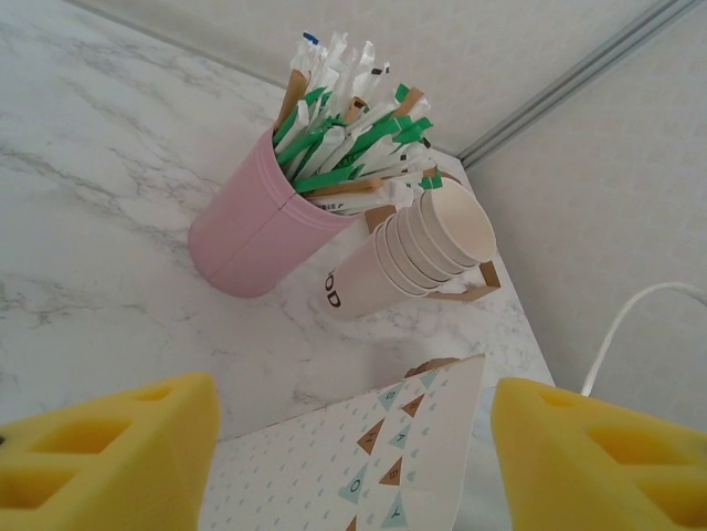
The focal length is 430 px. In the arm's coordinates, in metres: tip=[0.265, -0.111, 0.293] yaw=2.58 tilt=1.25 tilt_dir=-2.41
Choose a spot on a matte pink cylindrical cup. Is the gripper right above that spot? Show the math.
Matte pink cylindrical cup: pixel (259, 229)
Spot straight below the gripper: (74, 515)
Gap right in the picture ~ 0.044 m
Gap up in the picture ~ 0.195 m
Picture right, in the arm's axes = (cos(yaw), sin(yaw)) = (cos(2.58), sin(2.58)) = (-0.846, 0.533)
Picture up, in the arm's axes = (-sin(yaw), cos(yaw)) = (-0.533, -0.846)
Move = gap right * picture right + gap up * picture up = 0.044 * (-0.846, 0.533) + 0.195 * (-0.533, -0.846) = (-0.141, -0.142) m
Target = tip + move = (0.265, -0.111) + (-0.141, -0.142) = (0.124, -0.253) m
Distance to move = sqrt((-0.141)**2 + (-0.142)**2) = 0.200 m
Lined up (within 0.02 m)? 0.200 >= 0.02, so no
